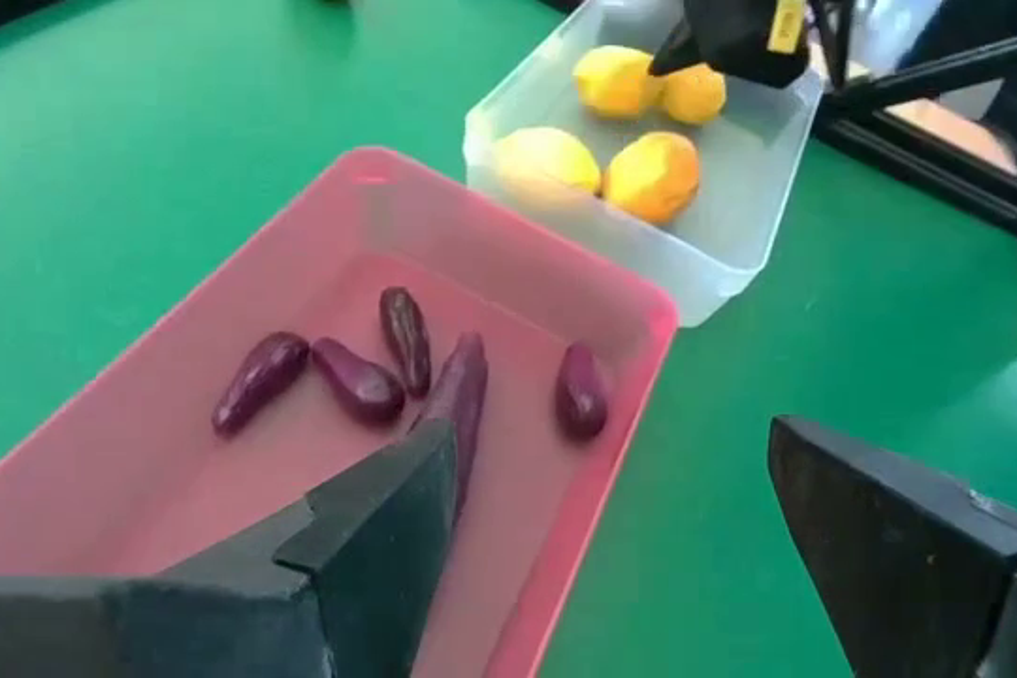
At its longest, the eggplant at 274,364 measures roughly 5.5 cm.
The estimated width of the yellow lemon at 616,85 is 6.5 cm.
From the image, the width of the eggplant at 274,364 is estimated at 2.1 cm.
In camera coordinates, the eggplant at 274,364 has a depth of 28.7 cm.
